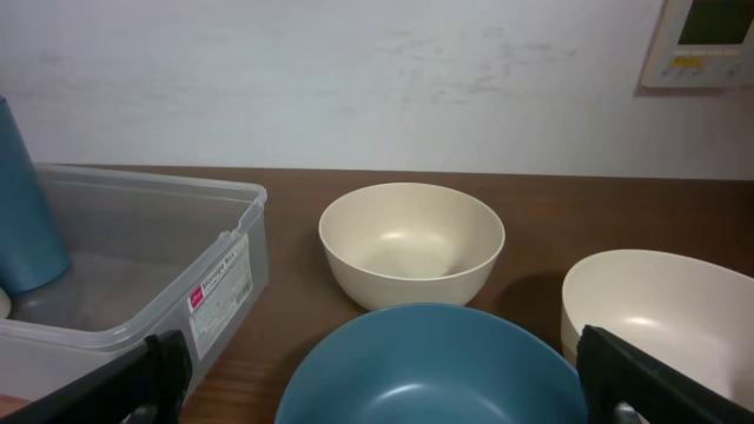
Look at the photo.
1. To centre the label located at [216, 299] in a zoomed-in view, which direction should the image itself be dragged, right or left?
right
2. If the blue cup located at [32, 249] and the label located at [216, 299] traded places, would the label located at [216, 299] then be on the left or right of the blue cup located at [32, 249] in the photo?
left
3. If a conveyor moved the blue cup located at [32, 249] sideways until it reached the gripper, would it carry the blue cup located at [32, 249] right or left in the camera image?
right
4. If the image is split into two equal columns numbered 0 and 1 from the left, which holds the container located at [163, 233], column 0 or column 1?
column 0
